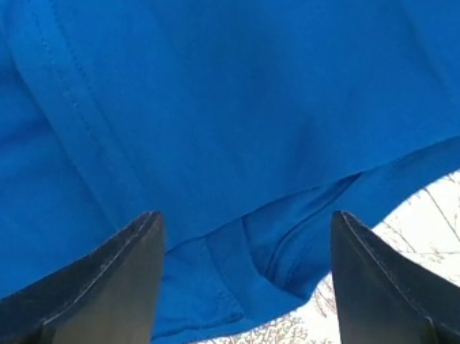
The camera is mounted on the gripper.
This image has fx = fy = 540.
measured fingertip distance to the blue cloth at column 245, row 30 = 8 cm
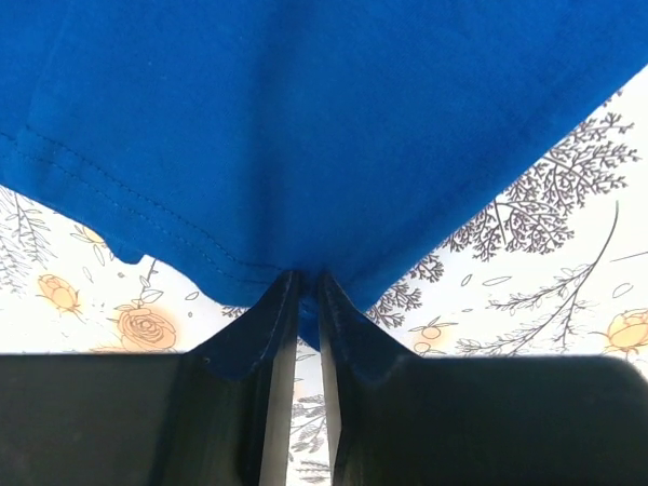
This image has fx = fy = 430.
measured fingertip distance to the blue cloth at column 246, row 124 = 6 cm
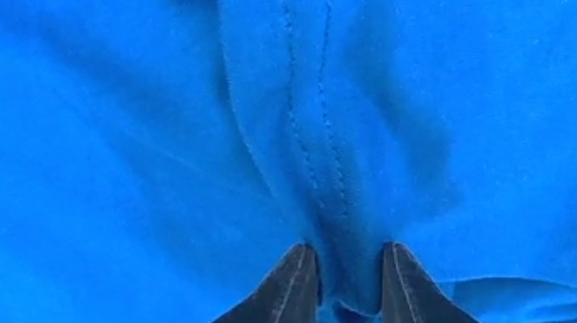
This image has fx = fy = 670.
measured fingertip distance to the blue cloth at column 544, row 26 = 6 cm
